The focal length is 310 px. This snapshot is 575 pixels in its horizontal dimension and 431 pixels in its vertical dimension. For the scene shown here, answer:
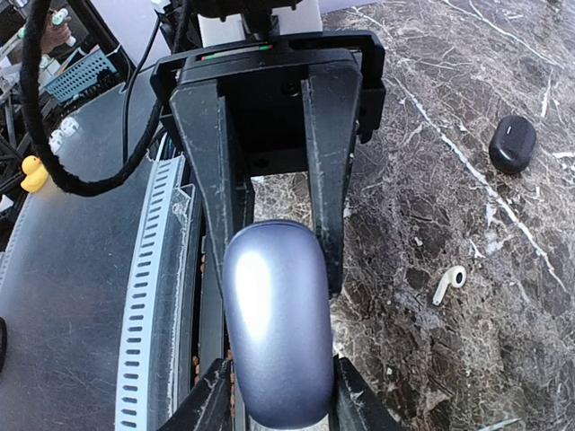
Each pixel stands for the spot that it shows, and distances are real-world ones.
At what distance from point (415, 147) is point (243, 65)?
20.6 cm

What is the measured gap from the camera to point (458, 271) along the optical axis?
0.175 m

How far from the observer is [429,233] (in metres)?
0.213

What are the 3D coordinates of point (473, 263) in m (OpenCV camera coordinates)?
(0.139, 0.034, 0.189)

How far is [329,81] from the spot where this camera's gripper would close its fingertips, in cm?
10.0

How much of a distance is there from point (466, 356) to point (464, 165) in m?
0.158

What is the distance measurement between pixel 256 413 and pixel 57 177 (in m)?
0.111

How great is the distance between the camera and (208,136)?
9.9 cm

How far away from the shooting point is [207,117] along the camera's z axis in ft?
0.327

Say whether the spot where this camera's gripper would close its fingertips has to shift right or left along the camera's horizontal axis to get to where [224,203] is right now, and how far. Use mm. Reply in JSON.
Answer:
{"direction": "left", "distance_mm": 18}

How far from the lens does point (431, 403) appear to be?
152mm

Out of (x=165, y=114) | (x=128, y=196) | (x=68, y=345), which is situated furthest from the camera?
(x=128, y=196)

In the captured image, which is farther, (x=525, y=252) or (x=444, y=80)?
(x=444, y=80)

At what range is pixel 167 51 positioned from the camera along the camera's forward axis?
565mm

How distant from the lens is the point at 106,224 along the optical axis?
1.096ft

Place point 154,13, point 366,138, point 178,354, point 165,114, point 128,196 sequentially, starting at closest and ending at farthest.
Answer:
point 165,114, point 366,138, point 178,354, point 128,196, point 154,13

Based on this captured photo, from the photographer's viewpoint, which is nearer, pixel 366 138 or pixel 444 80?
pixel 366 138

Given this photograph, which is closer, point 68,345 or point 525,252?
point 525,252

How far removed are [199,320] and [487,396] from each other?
224 mm

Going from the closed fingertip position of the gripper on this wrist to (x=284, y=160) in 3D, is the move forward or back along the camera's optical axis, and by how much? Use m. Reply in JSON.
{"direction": "forward", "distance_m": 0.054}

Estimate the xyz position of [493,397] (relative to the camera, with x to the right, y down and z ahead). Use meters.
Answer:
(0.136, 0.114, 0.138)

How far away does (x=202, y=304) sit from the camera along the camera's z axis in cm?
24.5

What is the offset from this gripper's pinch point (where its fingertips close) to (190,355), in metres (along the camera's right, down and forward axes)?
(-0.071, 0.058, 0.127)

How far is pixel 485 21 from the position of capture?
336 mm

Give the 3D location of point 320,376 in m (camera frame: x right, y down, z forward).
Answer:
(0.011, 0.041, 0.072)

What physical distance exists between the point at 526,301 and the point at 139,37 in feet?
2.412

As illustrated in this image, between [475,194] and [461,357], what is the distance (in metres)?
0.129
